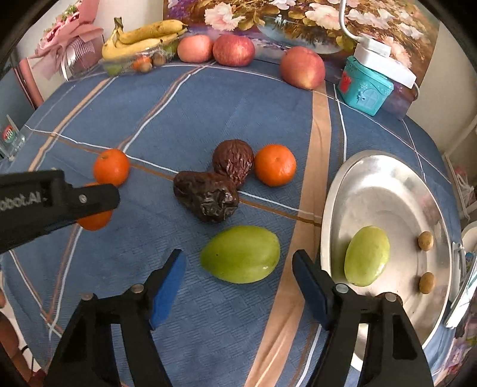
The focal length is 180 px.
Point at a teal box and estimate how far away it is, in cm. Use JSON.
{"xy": [365, 89], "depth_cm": 19.4}
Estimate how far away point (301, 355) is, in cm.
10.0
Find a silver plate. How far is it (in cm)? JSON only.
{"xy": [373, 190], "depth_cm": 16.3}
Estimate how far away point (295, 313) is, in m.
0.116
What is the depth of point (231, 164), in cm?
13.9
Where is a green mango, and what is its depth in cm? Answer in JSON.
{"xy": [242, 254], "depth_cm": 10.5}
